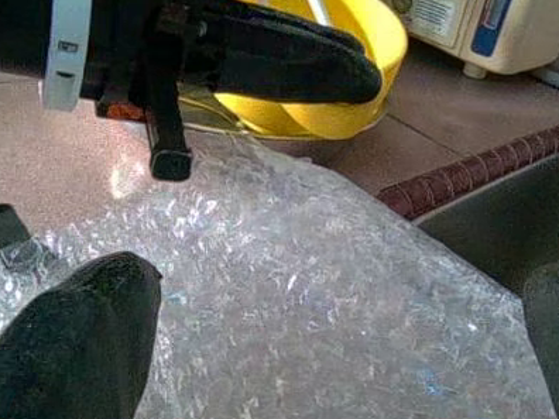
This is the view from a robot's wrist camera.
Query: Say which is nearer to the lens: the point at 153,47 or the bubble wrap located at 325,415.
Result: the bubble wrap located at 325,415
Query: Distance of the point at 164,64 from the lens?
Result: around 18.7 centimetres
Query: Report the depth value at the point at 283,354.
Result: around 14.5 centimetres
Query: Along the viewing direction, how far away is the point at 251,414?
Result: around 12.9 centimetres
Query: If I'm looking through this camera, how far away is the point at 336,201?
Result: around 19.6 centimetres
